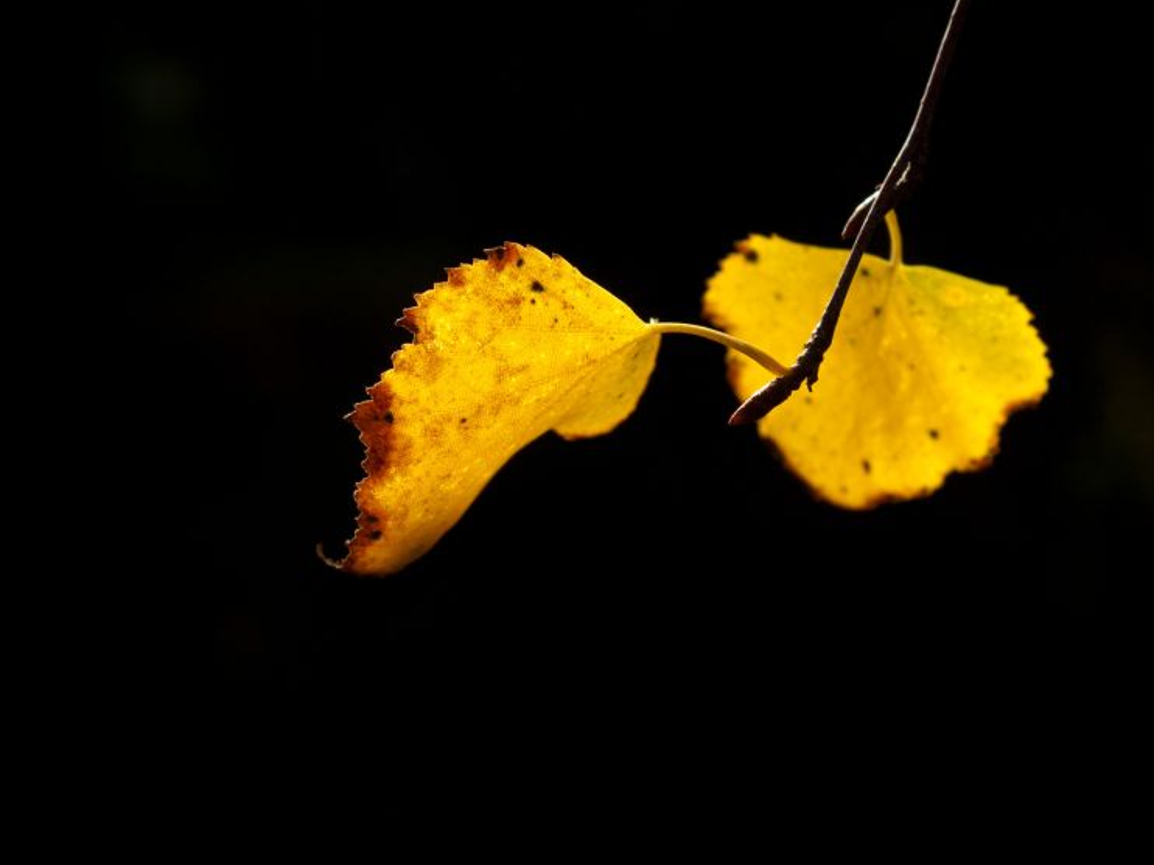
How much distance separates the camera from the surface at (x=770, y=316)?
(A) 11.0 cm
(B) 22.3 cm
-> B
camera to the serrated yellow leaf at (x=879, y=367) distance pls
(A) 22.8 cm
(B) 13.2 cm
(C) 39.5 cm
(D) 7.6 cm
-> A
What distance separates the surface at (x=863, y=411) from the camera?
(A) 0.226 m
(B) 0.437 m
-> A
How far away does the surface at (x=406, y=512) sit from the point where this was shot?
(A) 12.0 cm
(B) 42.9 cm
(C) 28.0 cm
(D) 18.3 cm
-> D
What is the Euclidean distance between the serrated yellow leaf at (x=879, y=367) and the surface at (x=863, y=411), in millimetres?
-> 6 mm
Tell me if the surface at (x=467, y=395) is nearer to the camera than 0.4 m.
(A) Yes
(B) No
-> A
